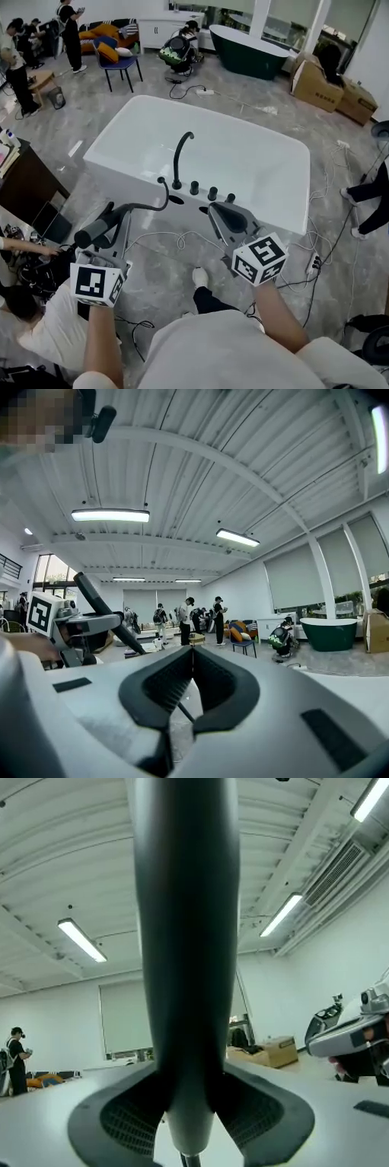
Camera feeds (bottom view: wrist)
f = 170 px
The depth of the handle located at [183, 919] is 0.04 meters.
The depth of the spot at [301, 892] is 2.33 meters.
The depth of the spot at [55, 1019] is 3.07 meters.
The depth of the spot at [310, 945] is 3.45 meters.
The depth of the spot at [257, 970] is 4.11 meters.
The depth of the spot at [120, 1055] is 3.17 meters.
Looking at the spot at [261, 880] and the spot at [73, 1017], the camera sits closer to the spot at [261, 880].
